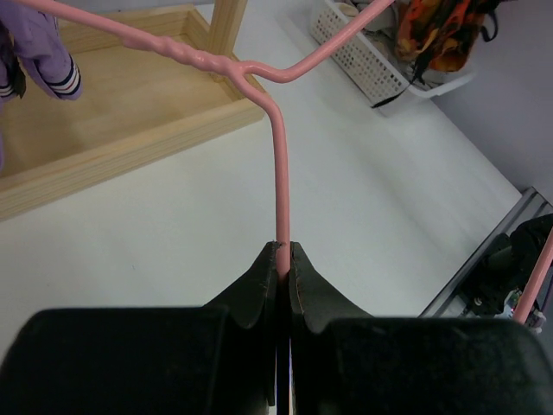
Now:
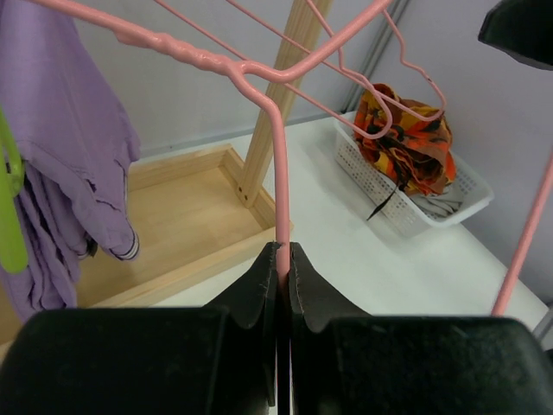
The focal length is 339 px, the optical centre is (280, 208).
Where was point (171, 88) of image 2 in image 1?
out of view
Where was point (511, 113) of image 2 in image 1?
out of view
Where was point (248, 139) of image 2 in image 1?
[213, 8]
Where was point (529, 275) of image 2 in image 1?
[506, 162]
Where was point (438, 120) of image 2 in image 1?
out of view
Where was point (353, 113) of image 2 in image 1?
out of view
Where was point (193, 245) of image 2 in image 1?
[155, 117]
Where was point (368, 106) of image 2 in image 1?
out of view
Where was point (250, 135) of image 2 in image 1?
[215, 4]
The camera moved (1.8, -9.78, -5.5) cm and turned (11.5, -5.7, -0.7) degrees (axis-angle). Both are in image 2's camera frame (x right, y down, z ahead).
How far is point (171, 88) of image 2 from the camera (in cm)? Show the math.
In image 1: out of view, so can't triangulate
Depth by eye ~ 65.1 cm
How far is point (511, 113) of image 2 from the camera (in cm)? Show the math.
In image 1: out of view, so can't triangulate
Depth by eye ~ 71.9 cm
